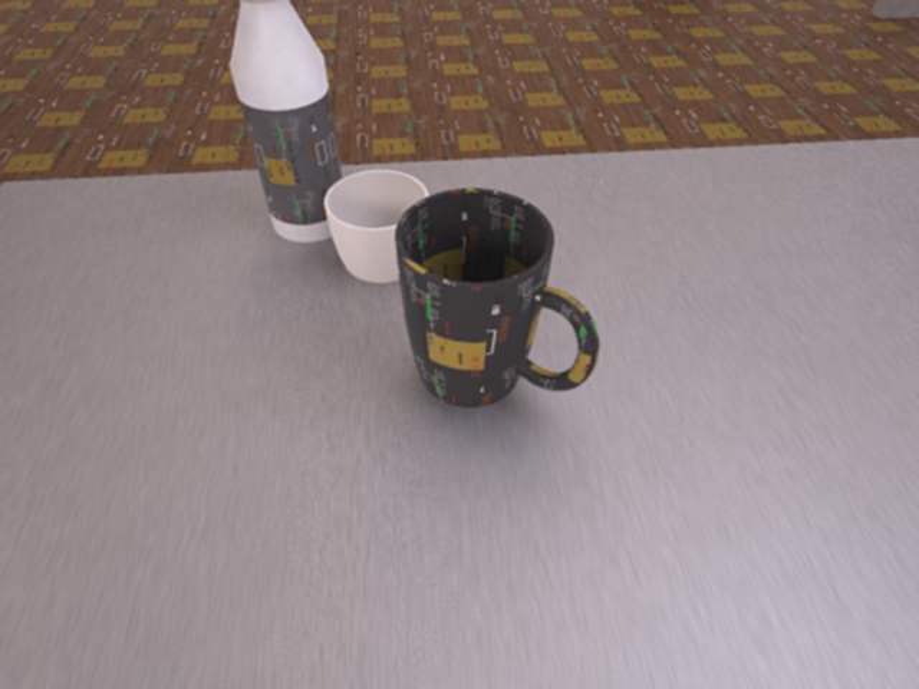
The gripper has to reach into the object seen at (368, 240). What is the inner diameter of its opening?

6.2 centimeters

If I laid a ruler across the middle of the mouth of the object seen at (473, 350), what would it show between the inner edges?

6.8 centimeters

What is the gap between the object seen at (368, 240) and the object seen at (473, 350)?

4.7 centimeters

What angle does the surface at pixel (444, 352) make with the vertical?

4 deg

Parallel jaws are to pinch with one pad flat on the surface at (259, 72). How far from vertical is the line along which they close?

66 deg

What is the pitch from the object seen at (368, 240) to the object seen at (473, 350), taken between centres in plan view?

11.5 centimeters

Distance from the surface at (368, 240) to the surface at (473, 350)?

12.1 centimeters

